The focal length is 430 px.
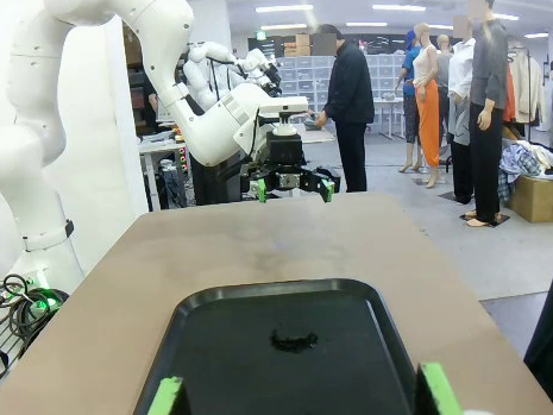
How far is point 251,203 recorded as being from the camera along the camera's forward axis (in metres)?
0.999

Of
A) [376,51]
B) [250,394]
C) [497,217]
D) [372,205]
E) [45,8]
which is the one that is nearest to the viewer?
[250,394]

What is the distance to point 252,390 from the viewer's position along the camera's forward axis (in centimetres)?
38.7

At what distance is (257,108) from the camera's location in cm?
65.8

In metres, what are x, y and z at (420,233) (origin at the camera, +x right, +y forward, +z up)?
(0.259, 0.735, -0.044)

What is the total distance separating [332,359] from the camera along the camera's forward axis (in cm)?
42.5

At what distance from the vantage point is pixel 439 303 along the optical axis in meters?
0.508

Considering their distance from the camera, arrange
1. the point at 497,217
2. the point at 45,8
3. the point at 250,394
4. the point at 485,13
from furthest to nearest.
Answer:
the point at 497,217, the point at 485,13, the point at 45,8, the point at 250,394

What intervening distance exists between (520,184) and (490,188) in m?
0.500

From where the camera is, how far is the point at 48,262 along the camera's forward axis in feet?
2.558

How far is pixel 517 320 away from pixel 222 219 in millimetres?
1773

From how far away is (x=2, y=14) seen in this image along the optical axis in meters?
1.578

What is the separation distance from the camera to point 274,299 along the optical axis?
0.560m

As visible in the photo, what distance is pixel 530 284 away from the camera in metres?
2.214

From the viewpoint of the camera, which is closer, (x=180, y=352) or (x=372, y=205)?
(x=180, y=352)

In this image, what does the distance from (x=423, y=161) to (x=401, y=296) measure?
4.323 metres

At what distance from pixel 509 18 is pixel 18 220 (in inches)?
263.59

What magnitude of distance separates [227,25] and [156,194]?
11.658ft

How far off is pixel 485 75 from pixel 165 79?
8.683ft

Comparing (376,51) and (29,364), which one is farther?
(376,51)

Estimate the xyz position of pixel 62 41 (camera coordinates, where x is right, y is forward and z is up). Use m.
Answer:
(-0.402, 0.700, 0.325)

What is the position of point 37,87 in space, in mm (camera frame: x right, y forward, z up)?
(-448, 698, 236)
